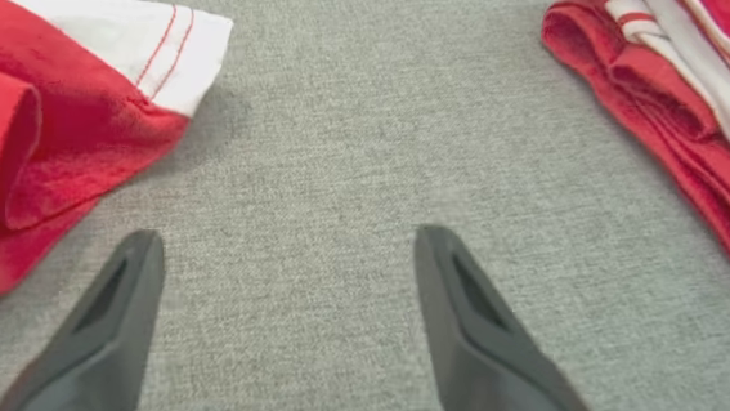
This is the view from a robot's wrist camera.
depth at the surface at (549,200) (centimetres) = 18.4
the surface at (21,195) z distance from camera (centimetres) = 14.4
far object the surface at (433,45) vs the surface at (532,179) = surface at (433,45)
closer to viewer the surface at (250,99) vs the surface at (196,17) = surface at (196,17)
